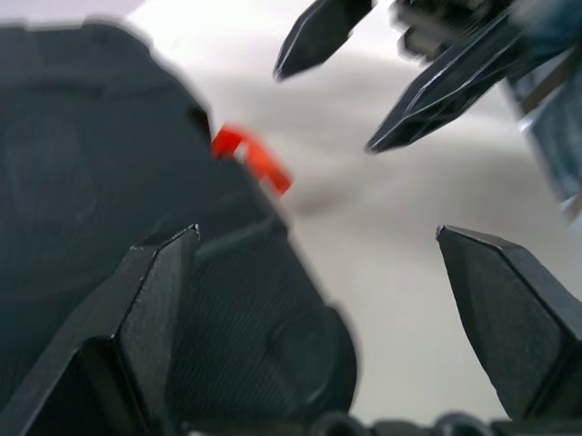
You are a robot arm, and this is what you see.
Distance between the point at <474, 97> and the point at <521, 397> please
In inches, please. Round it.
About 4 in.
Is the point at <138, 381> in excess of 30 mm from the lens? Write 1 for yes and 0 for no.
1
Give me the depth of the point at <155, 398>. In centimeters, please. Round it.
7 cm.
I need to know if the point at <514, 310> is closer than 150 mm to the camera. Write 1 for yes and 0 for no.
1
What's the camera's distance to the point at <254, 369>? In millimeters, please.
The point at <254, 369> sits about 99 mm away.
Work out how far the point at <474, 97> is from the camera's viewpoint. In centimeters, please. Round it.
Estimated at 13 cm.
